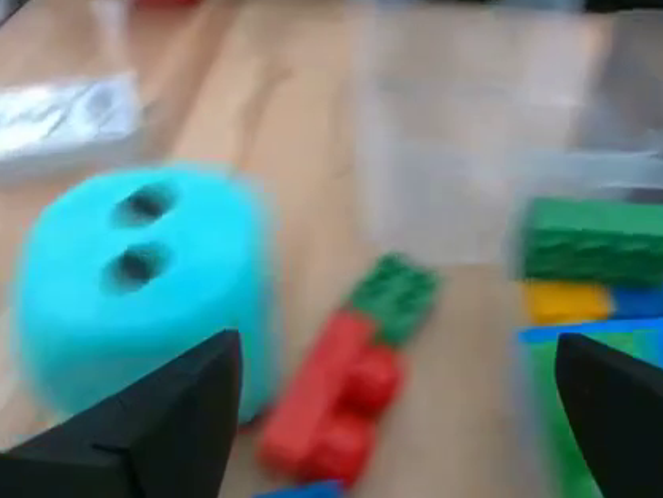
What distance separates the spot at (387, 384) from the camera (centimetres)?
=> 20 centimetres.
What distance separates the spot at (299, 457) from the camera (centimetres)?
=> 18 centimetres.
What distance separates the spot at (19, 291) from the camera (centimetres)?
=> 16 centimetres.
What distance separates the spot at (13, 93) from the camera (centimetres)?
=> 35 centimetres.
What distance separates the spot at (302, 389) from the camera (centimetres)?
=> 19 centimetres.
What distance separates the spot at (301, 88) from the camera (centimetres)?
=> 38 centimetres.
